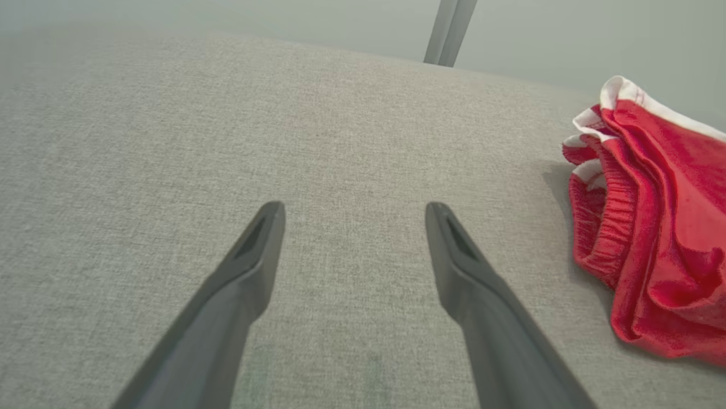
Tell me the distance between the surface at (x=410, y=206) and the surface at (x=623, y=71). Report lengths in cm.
72.9 centimeters
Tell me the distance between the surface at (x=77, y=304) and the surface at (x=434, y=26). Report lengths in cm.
64.7 centimeters
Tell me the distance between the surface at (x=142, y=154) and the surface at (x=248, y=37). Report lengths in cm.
20.7 centimeters
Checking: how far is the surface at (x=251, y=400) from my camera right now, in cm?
12.9 centimeters
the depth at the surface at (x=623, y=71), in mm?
690 millimeters
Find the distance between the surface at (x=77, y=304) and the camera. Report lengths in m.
0.135 meters
